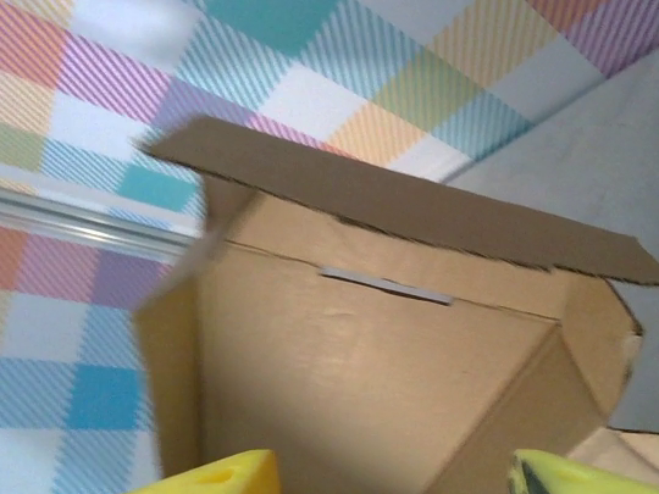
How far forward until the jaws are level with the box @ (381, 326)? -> 12.5 centimetres
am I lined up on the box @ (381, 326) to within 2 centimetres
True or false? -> false
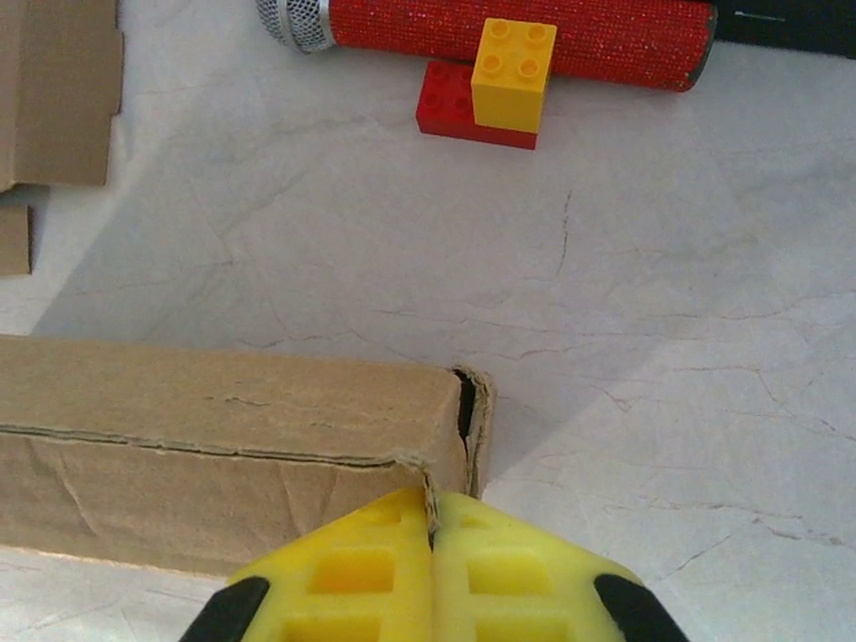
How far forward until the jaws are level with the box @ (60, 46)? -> 29.3 centimetres
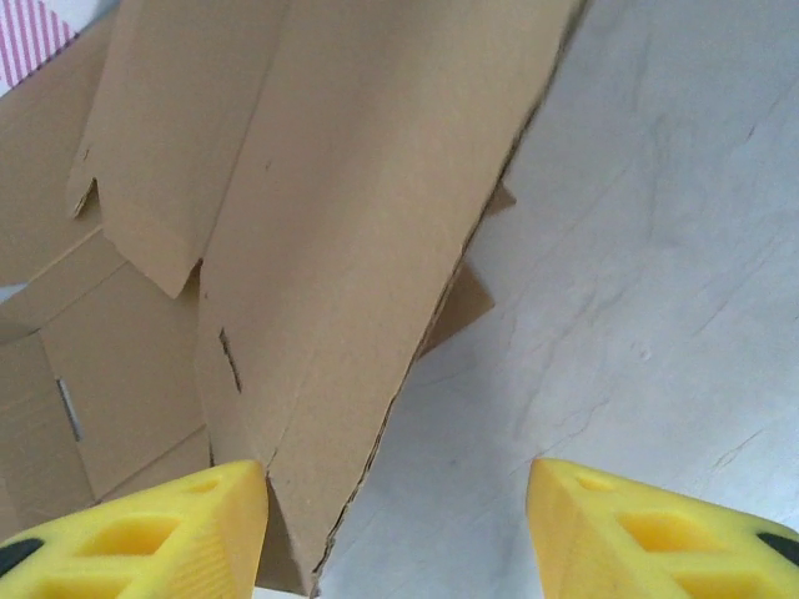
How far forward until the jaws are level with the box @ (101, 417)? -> 23.6 centimetres
